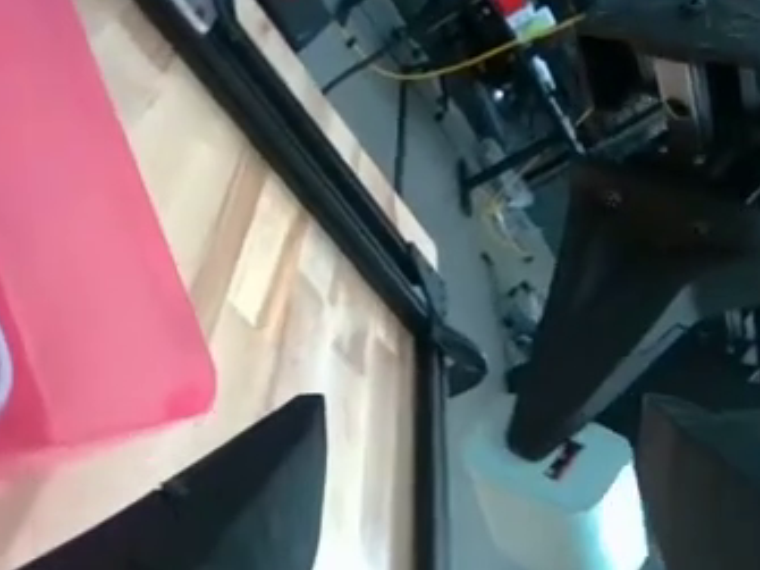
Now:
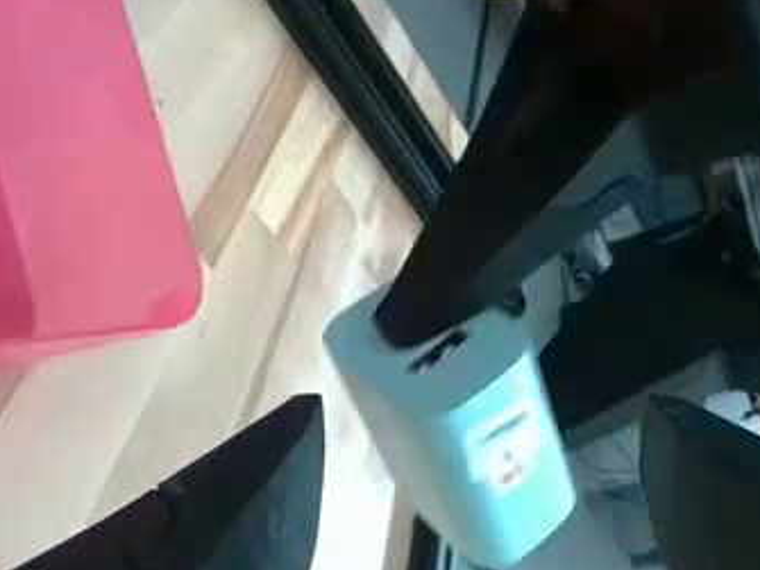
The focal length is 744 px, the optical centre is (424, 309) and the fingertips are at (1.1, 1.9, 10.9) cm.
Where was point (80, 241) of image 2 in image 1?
[91, 348]
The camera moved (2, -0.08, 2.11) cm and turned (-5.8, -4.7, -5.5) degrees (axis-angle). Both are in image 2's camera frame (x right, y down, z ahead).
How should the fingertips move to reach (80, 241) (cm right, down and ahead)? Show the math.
Same point in image 1: (91, 348)
Lens distortion: small
With the camera's turn undone = (91, 348) rotated by (5.8, 4.7, 5.5) degrees = (163, 244)
Disparity in x = 163 - 80 = 83 px
Pixels from centre = 163 - 424 = -261 px
Depth = (focal length * move right - pixels from centre * move ahead) / disparity = (744 * 2 - (-261) * 2.11) / 83 = (1488 - (-550.71)) / 83 = 2038.71 / 83 = 24.6 cm
Right of the camera = (x - centre x) * depth / focal length = (80 - 424) * 24.6 / 744 = -11.4 cm
Down from the camera = (y - centre y) * depth / focal length = (241 - 309) * 24.6 / 744 = -2.2 cm
From the fingertips = (right, down, depth) - fingertips = (-11.4, -2.2, 24.6) - (1.1, 1.9, 10.9) = (-12.5, -4.1, 13.7) cm
Would the fingertips close on that exact spot? no
